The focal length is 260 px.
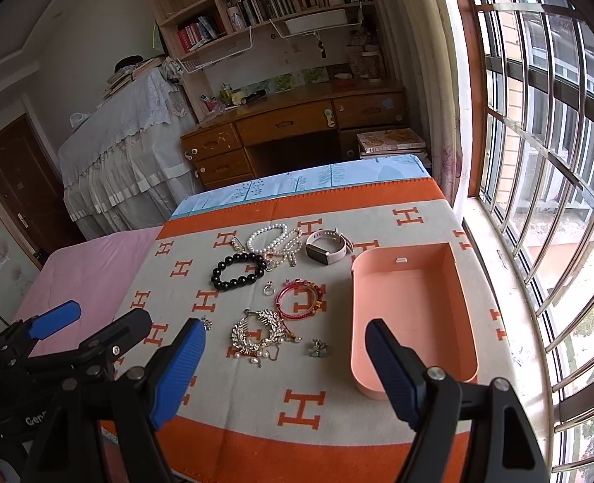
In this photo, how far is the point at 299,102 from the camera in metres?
1.05

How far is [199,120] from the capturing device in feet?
4.64

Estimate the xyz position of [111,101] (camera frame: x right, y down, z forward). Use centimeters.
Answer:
(-129.4, -102.4, 122.3)

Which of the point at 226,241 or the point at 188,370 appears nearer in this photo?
the point at 188,370

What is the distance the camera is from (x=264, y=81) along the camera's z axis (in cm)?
144.6

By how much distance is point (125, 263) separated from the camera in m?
0.79

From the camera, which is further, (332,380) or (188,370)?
(332,380)

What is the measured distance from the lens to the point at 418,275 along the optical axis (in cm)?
31.5

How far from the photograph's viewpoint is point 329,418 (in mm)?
218

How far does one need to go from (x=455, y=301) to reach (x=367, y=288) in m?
0.12

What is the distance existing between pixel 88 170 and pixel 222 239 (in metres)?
1.82

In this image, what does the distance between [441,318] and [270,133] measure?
3.816 ft

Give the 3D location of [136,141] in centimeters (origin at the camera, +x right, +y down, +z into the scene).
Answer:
(-97.2, -63.2, 124.0)

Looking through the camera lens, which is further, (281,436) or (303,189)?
(303,189)

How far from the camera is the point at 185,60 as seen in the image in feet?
3.75

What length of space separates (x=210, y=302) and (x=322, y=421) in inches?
9.95

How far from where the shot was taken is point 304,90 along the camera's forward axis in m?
1.24

